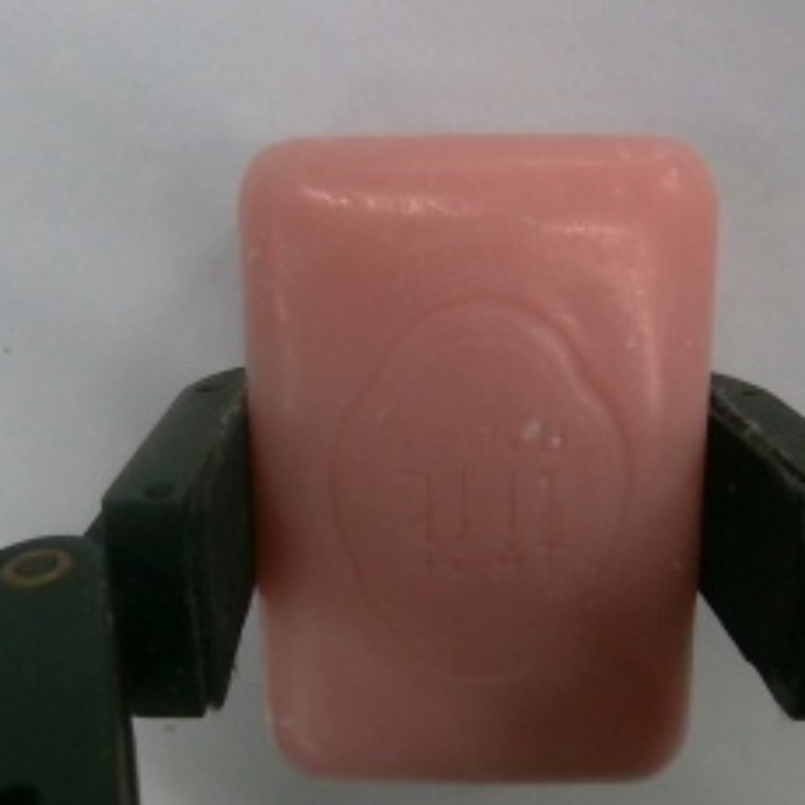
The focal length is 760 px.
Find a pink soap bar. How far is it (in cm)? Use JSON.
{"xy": [477, 271], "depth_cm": 7.2}
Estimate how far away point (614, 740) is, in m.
0.08
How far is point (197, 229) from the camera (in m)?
0.10
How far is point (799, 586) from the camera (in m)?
0.07
